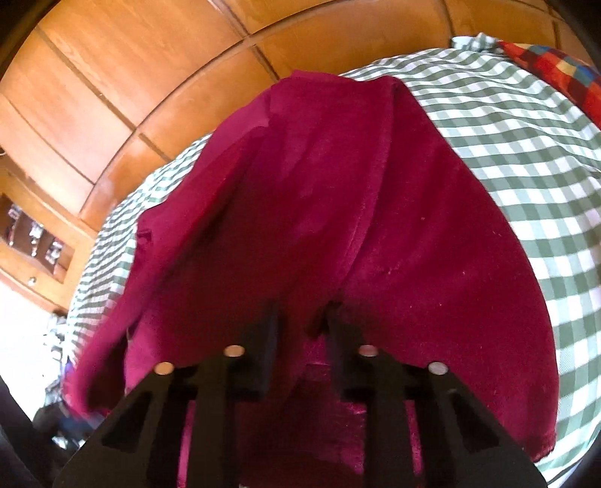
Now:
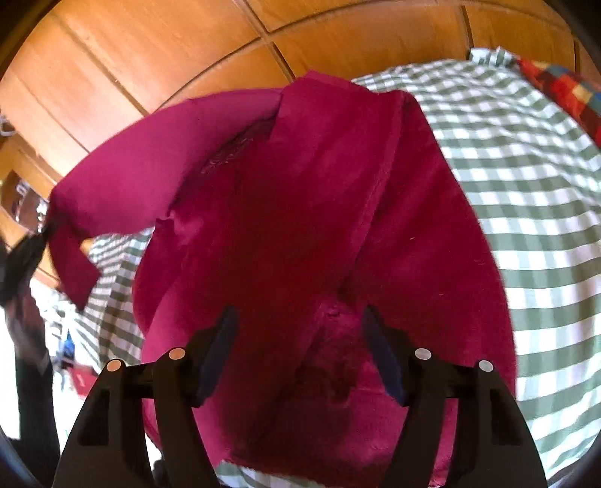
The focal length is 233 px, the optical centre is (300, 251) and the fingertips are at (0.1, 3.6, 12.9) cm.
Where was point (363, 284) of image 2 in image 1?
[372, 272]
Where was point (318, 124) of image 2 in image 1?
[307, 117]
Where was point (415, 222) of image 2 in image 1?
[422, 201]
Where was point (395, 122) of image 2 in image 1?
[387, 107]
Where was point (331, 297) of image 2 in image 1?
[335, 290]
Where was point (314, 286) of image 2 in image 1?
[318, 281]
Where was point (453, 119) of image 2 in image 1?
[444, 101]
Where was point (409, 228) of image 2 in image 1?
[417, 207]
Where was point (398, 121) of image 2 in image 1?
[390, 105]
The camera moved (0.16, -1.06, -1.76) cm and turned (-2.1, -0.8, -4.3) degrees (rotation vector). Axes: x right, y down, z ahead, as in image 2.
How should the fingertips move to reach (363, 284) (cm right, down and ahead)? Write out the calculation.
Same point in image 1: (372, 272)
Lens distortion: small
With the camera's turn undone = (372, 272) rotated by (2.1, 0.8, 4.3) degrees = (374, 269)
Disparity in y = 269 - 284 = -15 px
Pixels from centre = 269 - 251 = 18 px
Depth = (focal length * move down - pixels from centre * move ahead) / disparity = (233 * (-1.06) - 18 * (-1.76)) / (-15) = (-246.98 - (-31.68)) / (-15) = -215.3 / (-15) = 14.4 cm
Right of the camera: about 4.0 cm
Down from the camera: about 2.1 cm
Offset = (right, down, depth) - fingertips = (4.0, 2.1, 14.4) - (0.1, 3.6, 12.9) = (3.9, -1.5, 1.5) cm
Between the fingers? no
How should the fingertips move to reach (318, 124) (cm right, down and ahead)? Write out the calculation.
Same point in image 1: (307, 117)
Lens distortion: too large to triangulate
Estimated depth: about 22.4 cm
Right of the camera: about 1.9 cm
Down from the camera: about -13.7 cm
Offset = (right, down, depth) - fingertips = (1.9, -13.7, 22.4) - (0.1, 3.6, 12.9) = (1.8, -17.3, 9.5) cm
Between the fingers? no
